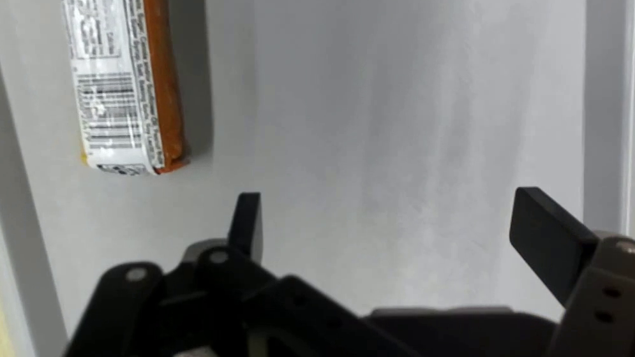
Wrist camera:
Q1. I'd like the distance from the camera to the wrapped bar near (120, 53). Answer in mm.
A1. 183mm

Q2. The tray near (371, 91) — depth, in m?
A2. 0.211m

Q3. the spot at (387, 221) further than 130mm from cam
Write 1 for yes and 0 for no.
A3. 1

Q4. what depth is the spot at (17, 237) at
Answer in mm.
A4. 229mm

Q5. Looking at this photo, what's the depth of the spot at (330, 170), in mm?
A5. 221mm

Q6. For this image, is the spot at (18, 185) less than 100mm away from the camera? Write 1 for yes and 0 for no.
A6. 0

